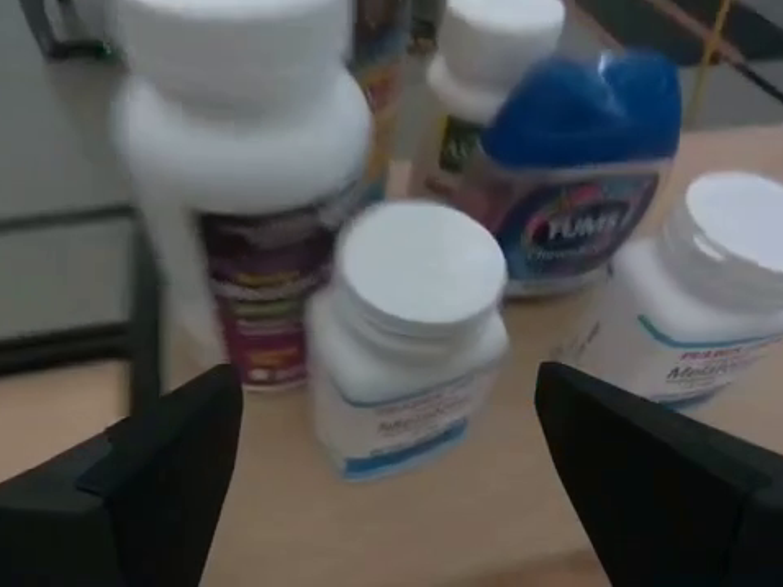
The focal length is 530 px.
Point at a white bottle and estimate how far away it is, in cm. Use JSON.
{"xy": [407, 322], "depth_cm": 11.6}
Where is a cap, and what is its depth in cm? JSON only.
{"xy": [225, 48], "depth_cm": 10.2}
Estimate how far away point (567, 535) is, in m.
0.170
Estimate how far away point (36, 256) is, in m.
1.522
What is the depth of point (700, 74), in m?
2.288
